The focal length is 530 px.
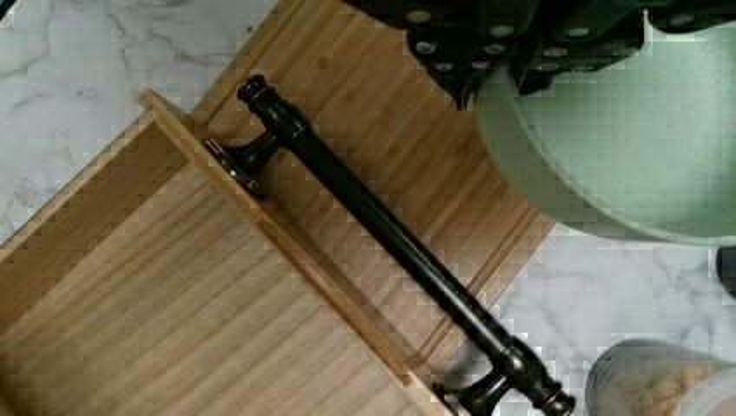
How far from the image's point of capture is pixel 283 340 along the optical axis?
417 mm

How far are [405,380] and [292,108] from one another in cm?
20.0

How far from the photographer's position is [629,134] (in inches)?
7.64

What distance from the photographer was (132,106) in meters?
0.481

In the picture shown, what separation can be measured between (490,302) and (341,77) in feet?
0.748

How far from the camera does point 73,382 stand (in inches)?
16.71

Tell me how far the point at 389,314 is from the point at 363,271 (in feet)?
0.133

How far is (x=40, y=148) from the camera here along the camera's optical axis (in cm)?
48.3

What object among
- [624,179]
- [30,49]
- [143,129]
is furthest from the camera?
[30,49]

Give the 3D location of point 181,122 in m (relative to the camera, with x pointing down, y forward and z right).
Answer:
(-0.053, 0.353, -0.128)

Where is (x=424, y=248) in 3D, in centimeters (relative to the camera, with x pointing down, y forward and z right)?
(3.2, 36.5, 3.3)

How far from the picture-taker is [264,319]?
16.55 inches

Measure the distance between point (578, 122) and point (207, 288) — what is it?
0.325 m

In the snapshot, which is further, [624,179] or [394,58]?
[394,58]

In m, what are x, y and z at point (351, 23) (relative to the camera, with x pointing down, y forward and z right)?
(-0.155, 0.464, -0.021)

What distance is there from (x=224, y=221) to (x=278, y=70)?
0.457 feet

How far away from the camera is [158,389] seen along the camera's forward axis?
420mm

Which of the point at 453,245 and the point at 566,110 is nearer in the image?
the point at 566,110

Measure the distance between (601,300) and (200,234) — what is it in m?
0.334

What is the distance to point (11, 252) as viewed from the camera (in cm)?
35.1

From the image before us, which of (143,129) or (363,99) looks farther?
(363,99)

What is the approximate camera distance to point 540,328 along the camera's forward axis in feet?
1.468

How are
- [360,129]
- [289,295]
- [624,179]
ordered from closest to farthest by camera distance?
1. [624,179]
2. [289,295]
3. [360,129]
